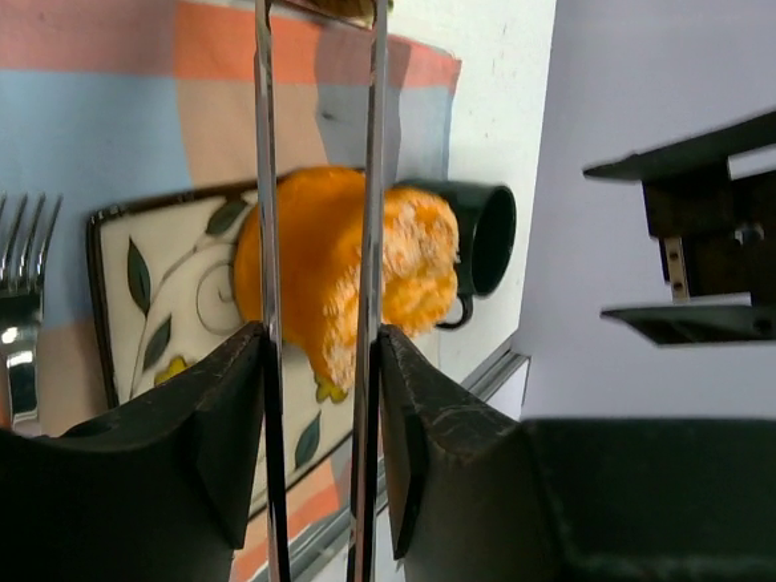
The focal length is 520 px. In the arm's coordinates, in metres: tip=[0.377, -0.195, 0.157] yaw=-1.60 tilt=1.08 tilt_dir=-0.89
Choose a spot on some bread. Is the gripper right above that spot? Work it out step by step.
Bread: at (324, 271)
Spot straight below the gripper: (96, 272)
Error right in the image: about 0.075 m
Error up in the image: about -0.007 m
Image right, in the arm's axes = (cos(yaw), sin(yaw)) = (cos(-1.60), sin(-1.60)) = (-0.029, -1.000)
Image up, in the arm's axes = (-sin(yaw), cos(yaw)) = (1.000, -0.029)
Move = error right * image right + error up * image up = 0.075 * (-0.029, -1.000) + (-0.007) * (1.000, -0.029) = (-0.009, -0.075) m
Goal = tip + move = (0.377, -0.195) + (-0.009, -0.075) = (0.368, -0.270) m
Distance to move = sqrt((-0.009)^2 + (-0.075)^2) = 0.076 m
Lined up (within 0.02 m)? 0.076 >= 0.02, so no
